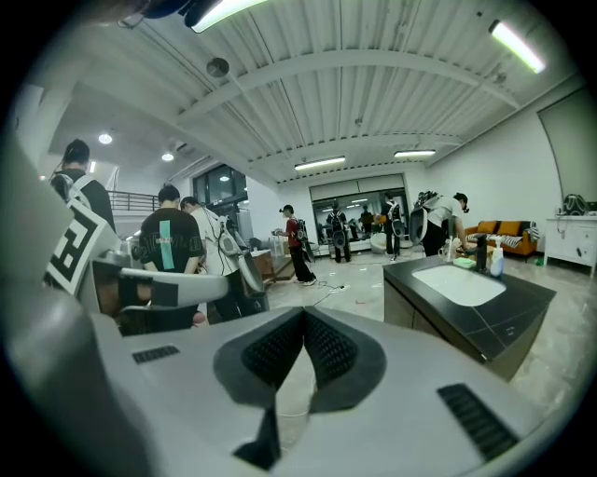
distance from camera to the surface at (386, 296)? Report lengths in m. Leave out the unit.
0.79
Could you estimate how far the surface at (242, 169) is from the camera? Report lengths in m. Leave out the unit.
2.79
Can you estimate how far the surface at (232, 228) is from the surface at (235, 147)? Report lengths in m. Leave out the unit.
1.89
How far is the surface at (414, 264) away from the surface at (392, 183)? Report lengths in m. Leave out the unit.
4.71
